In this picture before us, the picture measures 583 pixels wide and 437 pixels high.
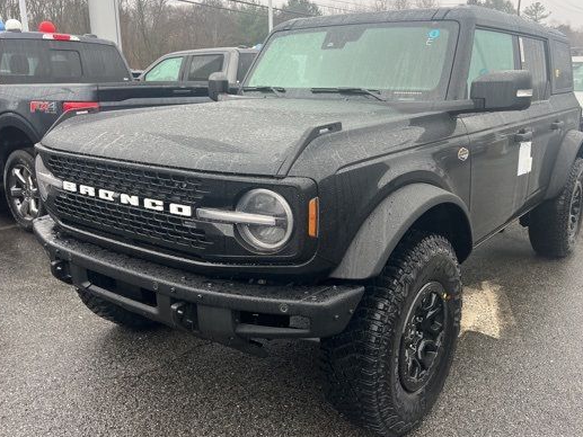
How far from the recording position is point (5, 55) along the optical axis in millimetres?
5840

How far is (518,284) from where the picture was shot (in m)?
4.30

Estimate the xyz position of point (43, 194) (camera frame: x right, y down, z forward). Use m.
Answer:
(-1.25, -0.12, 2.85)

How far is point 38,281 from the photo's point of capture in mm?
4455

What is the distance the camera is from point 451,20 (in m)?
3.11

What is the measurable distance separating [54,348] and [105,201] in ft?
4.65

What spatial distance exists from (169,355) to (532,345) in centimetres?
215

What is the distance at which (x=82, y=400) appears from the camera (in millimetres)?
2817

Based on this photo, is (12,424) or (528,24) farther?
(528,24)

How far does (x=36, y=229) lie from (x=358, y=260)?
1.75 m

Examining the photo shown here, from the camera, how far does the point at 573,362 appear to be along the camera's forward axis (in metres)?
3.07

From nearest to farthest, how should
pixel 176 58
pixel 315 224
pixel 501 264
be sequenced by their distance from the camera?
1. pixel 315 224
2. pixel 501 264
3. pixel 176 58

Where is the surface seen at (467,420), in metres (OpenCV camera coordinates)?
(0.82, 0.95, 2.58)

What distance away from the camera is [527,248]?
17.0 ft

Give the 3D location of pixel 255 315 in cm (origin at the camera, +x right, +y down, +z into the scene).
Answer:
(-14, 37, 211)

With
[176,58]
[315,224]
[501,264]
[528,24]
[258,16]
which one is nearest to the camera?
[315,224]

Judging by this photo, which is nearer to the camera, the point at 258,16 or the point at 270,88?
the point at 270,88

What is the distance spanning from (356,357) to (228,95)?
87.7 inches

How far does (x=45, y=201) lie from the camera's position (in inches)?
111

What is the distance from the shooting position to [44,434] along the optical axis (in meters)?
2.55

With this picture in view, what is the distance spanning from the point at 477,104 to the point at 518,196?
3.65ft

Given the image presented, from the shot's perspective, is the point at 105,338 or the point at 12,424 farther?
the point at 105,338

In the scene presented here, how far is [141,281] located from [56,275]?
70 cm
